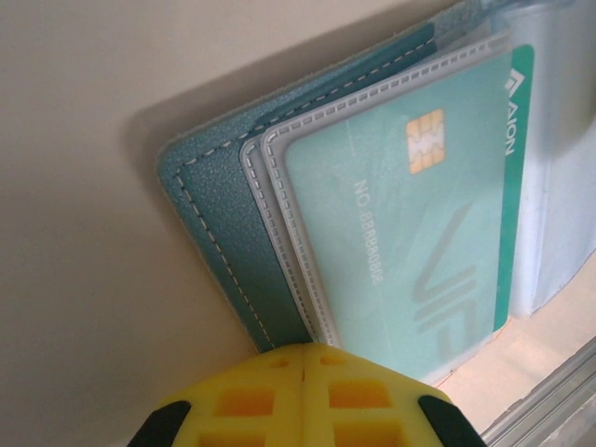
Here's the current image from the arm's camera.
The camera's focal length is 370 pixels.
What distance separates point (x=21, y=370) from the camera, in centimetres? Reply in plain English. The camera is separated from point (x=21, y=370) by 6.0 centimetres.
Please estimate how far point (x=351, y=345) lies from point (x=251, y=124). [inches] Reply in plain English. Going straight from point (x=351, y=345) to point (x=251, y=124) covers 2.2 inches.
